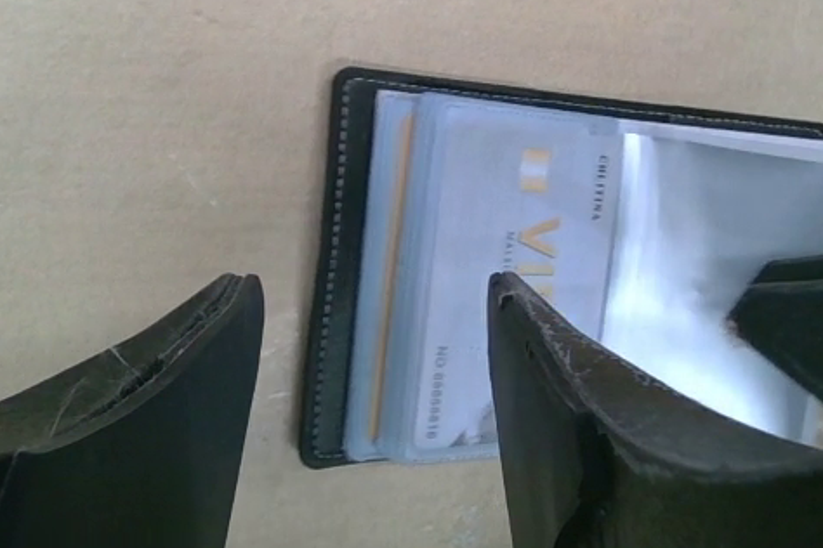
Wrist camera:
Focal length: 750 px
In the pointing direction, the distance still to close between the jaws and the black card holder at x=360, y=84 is 2.3 inches.
